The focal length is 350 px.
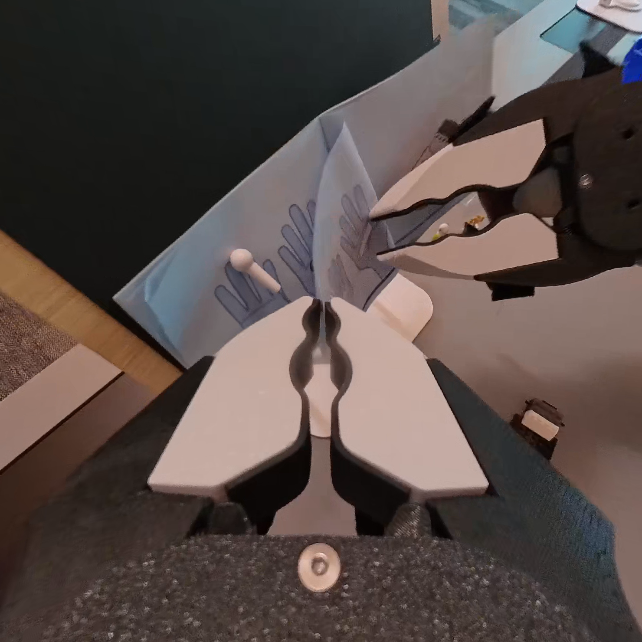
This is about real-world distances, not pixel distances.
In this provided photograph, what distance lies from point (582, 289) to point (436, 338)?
0.22m

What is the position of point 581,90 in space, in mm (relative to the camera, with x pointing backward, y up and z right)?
(-161, 106, 120)

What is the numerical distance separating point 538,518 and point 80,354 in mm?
452

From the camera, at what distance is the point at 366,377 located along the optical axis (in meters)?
0.09

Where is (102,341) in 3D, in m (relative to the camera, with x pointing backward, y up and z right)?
(-0.126, -0.008, -0.078)

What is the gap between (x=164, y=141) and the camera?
0.12 m

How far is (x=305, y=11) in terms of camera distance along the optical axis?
156 millimetres

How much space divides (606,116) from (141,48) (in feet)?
0.62

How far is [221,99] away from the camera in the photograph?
13.4 cm

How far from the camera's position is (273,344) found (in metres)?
0.10

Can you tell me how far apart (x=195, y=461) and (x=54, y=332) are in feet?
4.50

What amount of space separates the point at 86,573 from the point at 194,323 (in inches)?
4.27

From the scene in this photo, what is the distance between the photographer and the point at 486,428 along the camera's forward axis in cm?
7.5

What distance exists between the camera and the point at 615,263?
0.17 meters

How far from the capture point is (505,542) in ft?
0.18

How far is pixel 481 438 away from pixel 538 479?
0.01 m

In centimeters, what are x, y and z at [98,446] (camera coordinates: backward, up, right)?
(-35.2, -12.7, -22.3)

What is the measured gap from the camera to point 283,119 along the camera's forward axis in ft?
0.53
